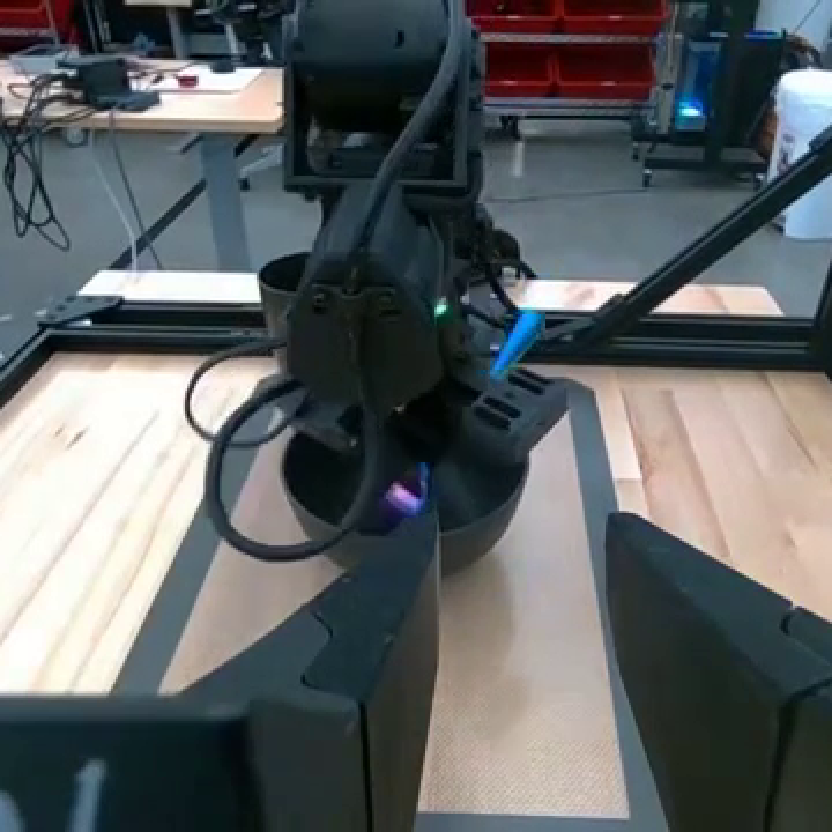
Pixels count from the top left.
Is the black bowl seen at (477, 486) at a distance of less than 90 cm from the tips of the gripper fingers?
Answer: Yes
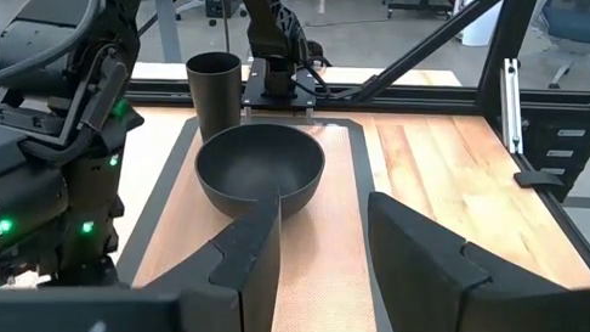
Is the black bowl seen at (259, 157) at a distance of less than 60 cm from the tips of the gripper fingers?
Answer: Yes
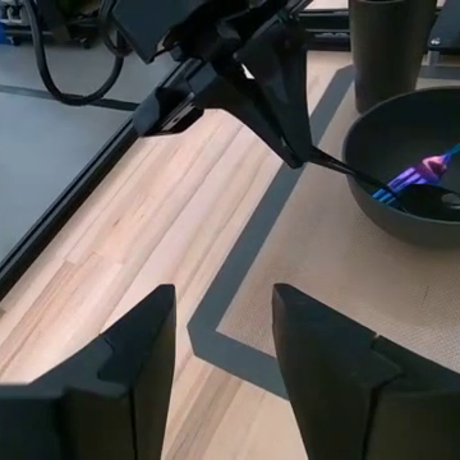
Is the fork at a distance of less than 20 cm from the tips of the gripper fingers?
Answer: No
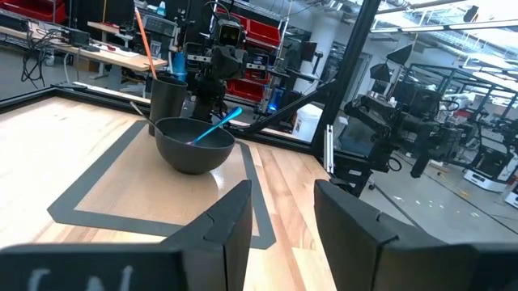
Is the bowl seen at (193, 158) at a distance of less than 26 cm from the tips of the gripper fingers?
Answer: No
